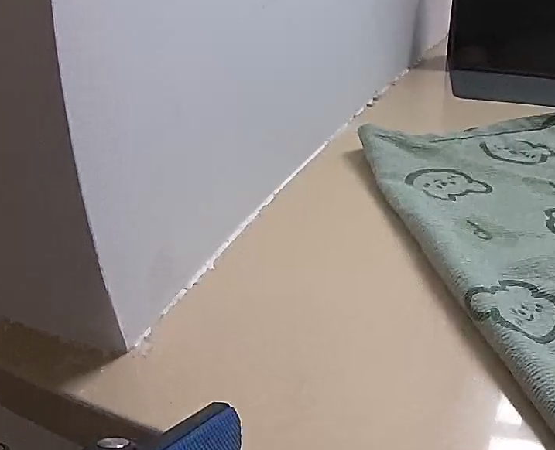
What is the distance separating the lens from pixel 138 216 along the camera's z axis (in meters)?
0.276

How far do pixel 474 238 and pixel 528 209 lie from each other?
62 millimetres

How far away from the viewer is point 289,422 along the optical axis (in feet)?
0.776

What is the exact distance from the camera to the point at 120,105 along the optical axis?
0.249 meters

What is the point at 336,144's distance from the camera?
1.614ft

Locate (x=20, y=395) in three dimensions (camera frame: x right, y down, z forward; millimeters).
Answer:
(-143, 86, 282)

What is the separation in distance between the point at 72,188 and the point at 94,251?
3.1 cm

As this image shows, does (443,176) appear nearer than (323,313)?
No

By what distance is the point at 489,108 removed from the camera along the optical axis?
563 millimetres

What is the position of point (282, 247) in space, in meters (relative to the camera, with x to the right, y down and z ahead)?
(0.003, 0.013, 0.356)

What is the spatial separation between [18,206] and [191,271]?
0.376 feet

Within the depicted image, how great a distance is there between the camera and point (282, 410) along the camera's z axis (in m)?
0.243

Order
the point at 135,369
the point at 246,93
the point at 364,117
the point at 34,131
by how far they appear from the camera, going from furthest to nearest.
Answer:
the point at 364,117 → the point at 246,93 → the point at 135,369 → the point at 34,131

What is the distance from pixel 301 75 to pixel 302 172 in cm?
7.5

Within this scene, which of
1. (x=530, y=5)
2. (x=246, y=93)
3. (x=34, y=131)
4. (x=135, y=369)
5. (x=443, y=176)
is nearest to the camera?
(x=34, y=131)

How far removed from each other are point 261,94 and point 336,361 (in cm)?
18.4

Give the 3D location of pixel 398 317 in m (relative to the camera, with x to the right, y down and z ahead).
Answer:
(0.061, 0.047, 0.291)

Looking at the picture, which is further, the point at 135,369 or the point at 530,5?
the point at 530,5

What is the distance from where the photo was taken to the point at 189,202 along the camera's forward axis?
0.316 metres

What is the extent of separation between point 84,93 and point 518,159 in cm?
35.4

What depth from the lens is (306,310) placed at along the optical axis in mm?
301

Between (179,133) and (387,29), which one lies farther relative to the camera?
(387,29)

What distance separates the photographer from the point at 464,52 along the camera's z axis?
0.678 metres
